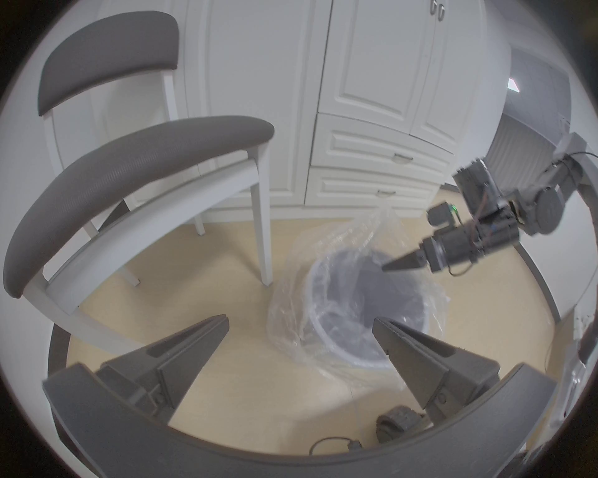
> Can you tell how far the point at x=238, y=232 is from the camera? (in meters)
0.65 meters
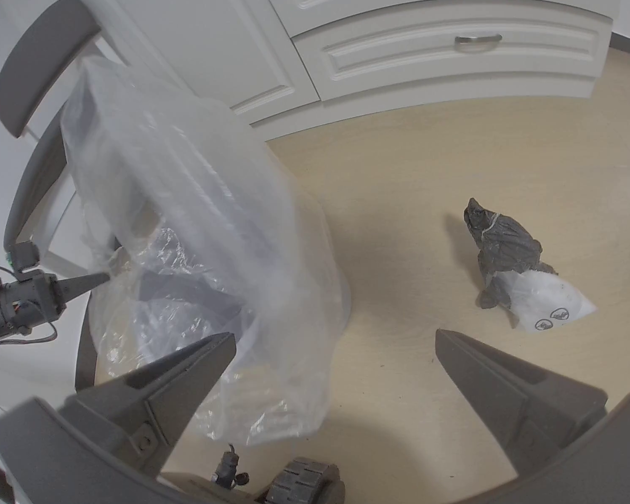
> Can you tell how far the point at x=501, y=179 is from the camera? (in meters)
0.31 meters
